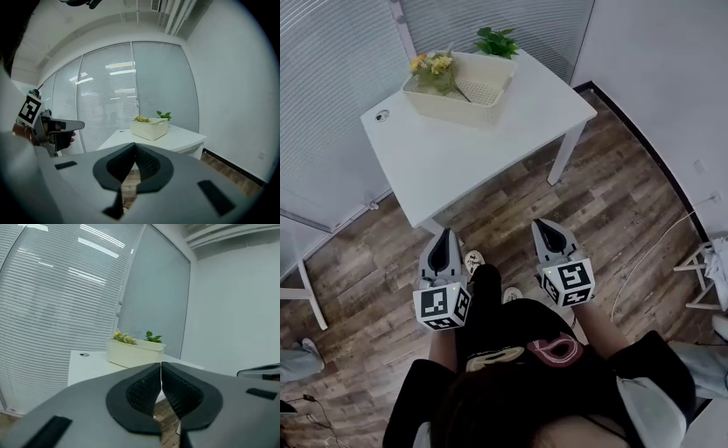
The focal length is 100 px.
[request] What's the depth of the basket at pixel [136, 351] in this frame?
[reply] About 54.1 cm.
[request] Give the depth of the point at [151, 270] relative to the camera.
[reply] About 95.0 cm.
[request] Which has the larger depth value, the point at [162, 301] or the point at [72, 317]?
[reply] The point at [162, 301].
